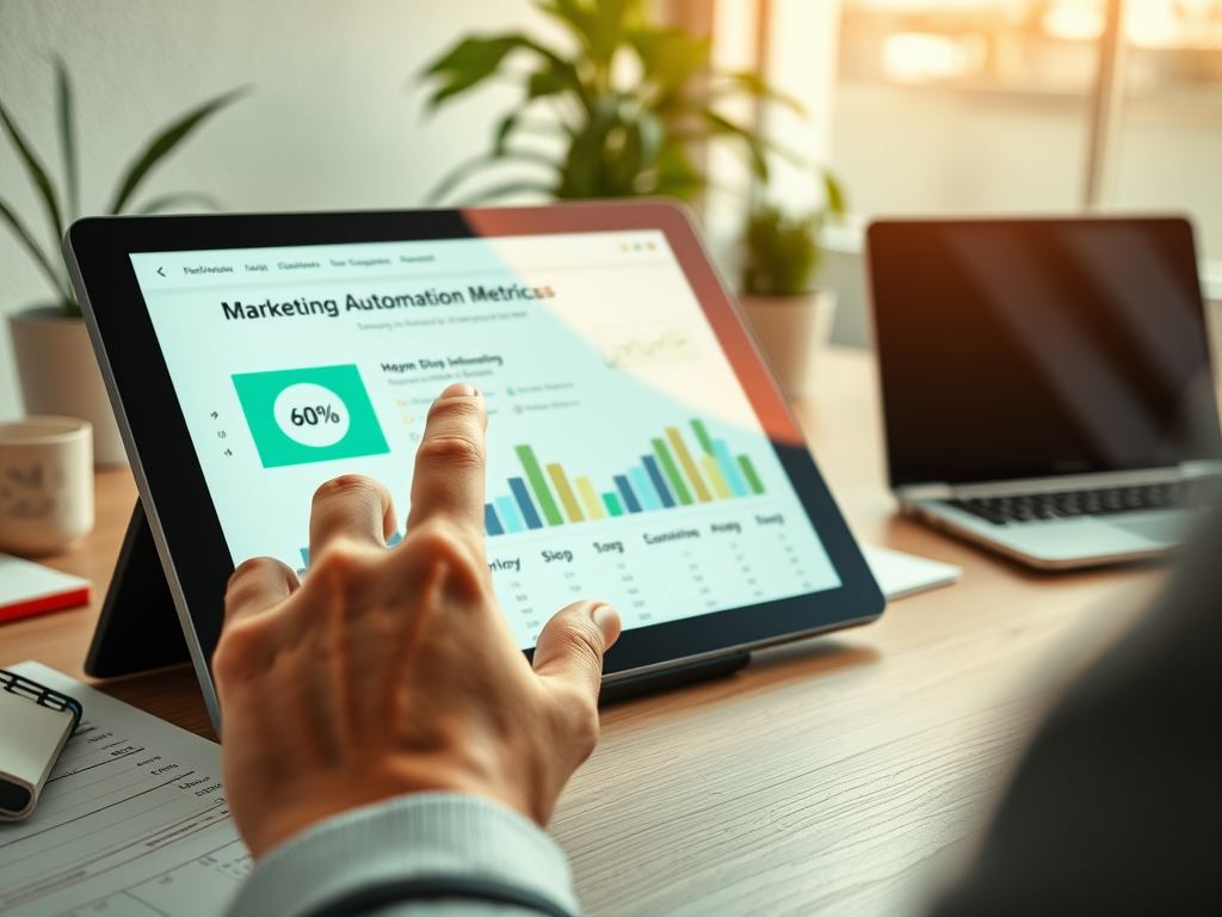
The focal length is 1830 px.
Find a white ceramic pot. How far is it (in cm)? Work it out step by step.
Pixel: (63, 375)
Edges: (24, 311), (118, 463)
Apparent size = sqrt((118 - 24)**2 + (463 - 311)**2) = 179 px
Physical size ~ 8.6 cm
Distance from the camera = focal length * physical size / apparent size = 1830 * 8.6 / 179 = 87.9 cm
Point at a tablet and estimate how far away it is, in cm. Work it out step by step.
Pixel: (559, 386)
Edges: (82, 306), (840, 514)
Apparent size = sqrt((840 - 82)**2 + (514 - 306)**2) = 786 px
Physical size ~ 27.9 cm
Distance from the camera = focal length * physical size / apparent size = 1830 * 27.9 / 786 = 65.0 cm
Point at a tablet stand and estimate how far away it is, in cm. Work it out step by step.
Pixel: (162, 642)
Edges: (104, 608), (734, 671)
Apparent size = sqrt((734 - 104)**2 + (671 - 608)**2) = 633 px
Physical size ~ 21.6 cm
Distance from the camera = focal length * physical size / apparent size = 1830 * 21.6 / 633 = 62.4 cm
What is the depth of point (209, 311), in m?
0.614
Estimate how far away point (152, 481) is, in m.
0.577
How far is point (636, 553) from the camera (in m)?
0.646
